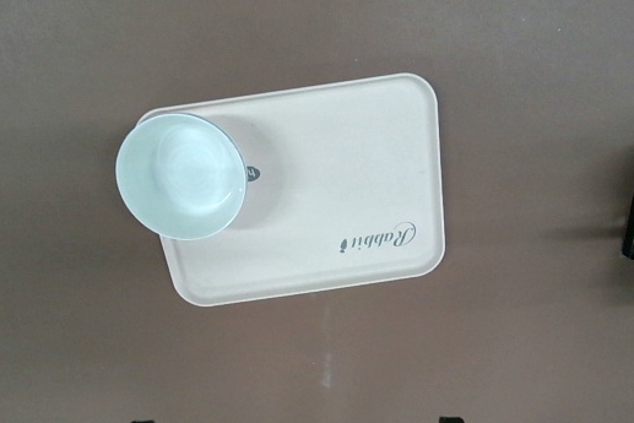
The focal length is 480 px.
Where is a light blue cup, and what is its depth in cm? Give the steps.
Position in the image: (180, 168)
Edge pixels: (117, 176), (245, 176)
Span in the image = 245 − 117 = 128 px
Real span ≈ 11.8 cm
Depth = focal length × real span ÷ span in the image = 480 × 11.8 ÷ 128 = 44.2 cm
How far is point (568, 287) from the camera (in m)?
0.568
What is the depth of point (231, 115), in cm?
47.7
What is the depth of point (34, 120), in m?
0.470
